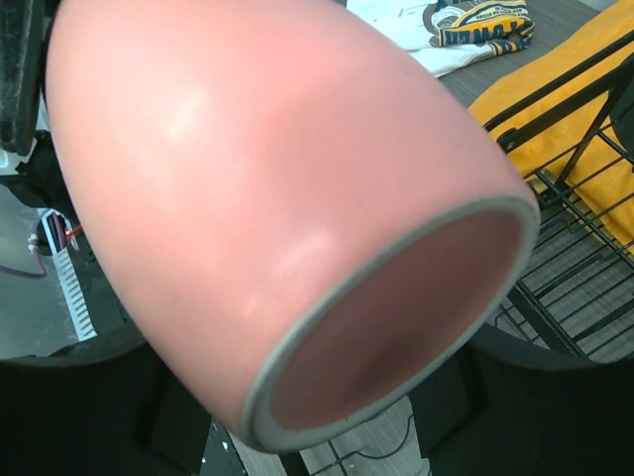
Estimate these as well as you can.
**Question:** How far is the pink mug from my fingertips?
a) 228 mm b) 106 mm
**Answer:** b)

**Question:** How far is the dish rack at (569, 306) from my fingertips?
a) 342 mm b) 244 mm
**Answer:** a)

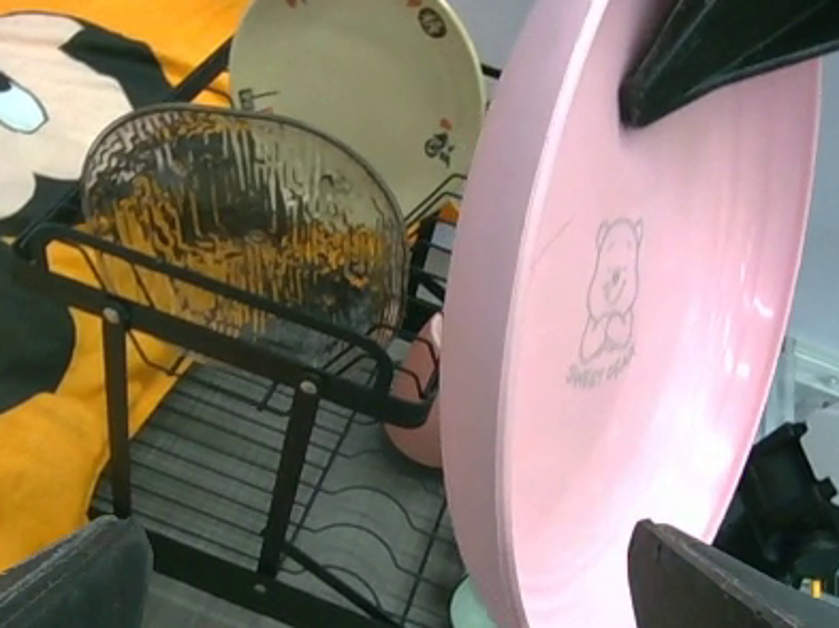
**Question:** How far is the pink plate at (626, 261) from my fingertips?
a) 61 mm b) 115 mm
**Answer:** b)

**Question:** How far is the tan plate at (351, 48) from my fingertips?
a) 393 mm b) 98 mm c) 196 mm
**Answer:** a)

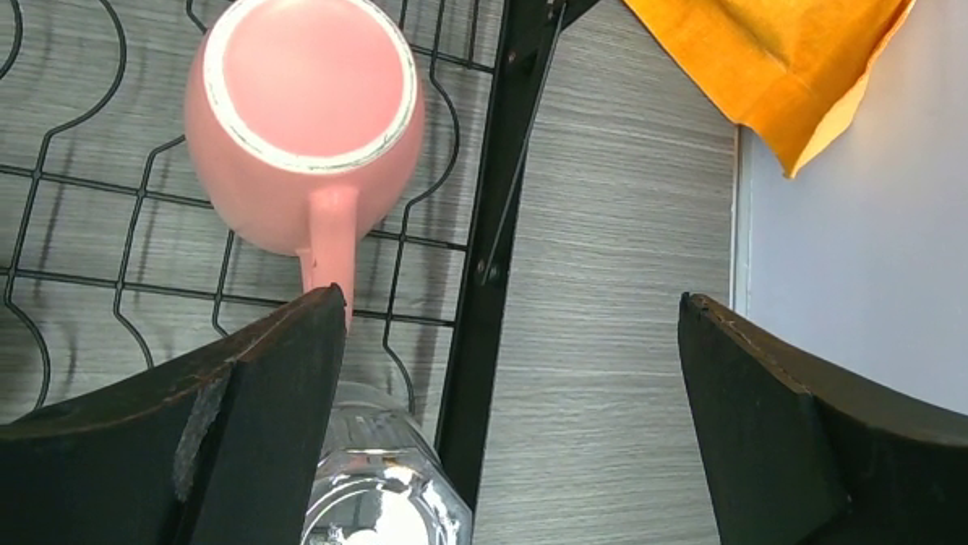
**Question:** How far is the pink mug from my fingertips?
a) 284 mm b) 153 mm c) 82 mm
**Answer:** c)

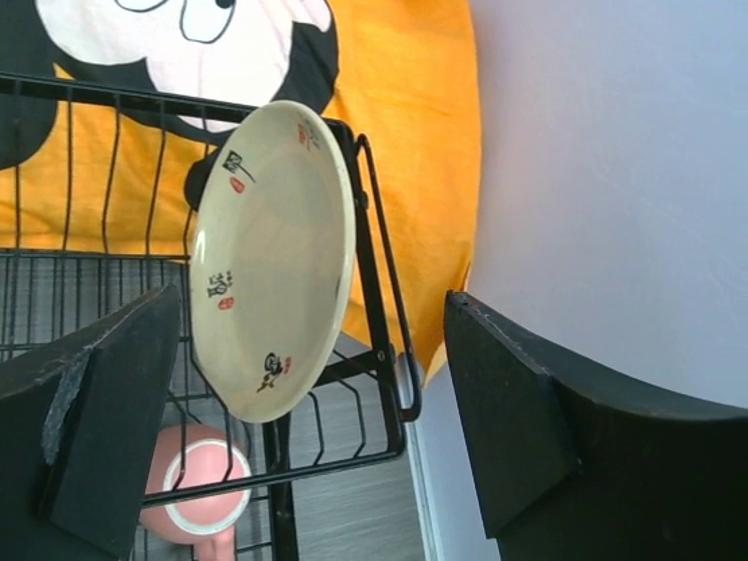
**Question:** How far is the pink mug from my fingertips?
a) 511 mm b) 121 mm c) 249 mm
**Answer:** c)

